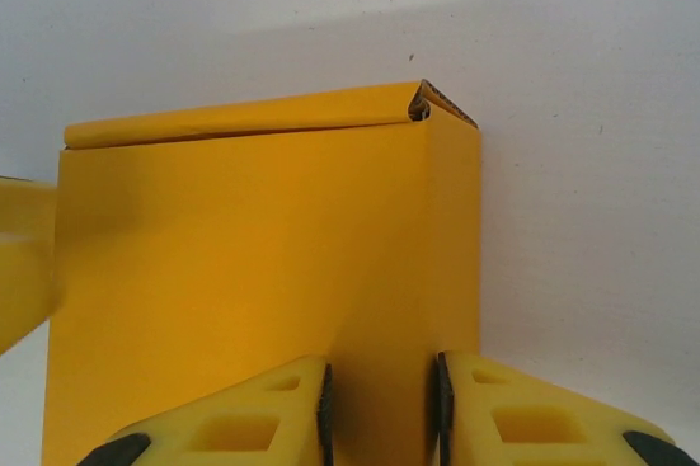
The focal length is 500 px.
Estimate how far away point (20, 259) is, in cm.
10.5
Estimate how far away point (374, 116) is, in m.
0.085
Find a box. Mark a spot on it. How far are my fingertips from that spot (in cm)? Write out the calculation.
Where the fingertips would meet: at (387, 382), depth ≈ 9.4 cm
Box: at (248, 238), depth ≈ 9.4 cm
Ahead = object depth - fingertip depth = 9.4 - 9.4 = 0.0 cm
Right of the fingertips ≈ -2.6 cm
Down from the fingertips ≈ -2.7 cm
Distance = √(ahead² + right² + down²) = √(0.0² + (-2.6)² + (-2.7)²) = 3.7 cm
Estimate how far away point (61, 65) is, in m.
0.193
